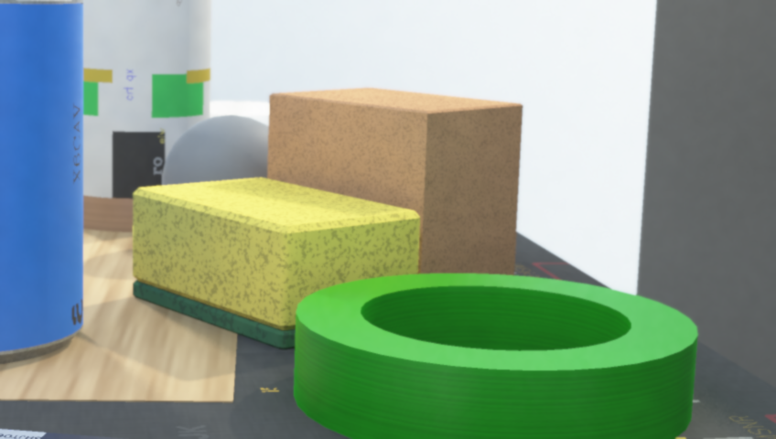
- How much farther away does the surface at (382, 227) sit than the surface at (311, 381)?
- 9 cm.
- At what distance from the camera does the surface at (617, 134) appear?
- 337 cm.
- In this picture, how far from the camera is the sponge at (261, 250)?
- 45 cm.
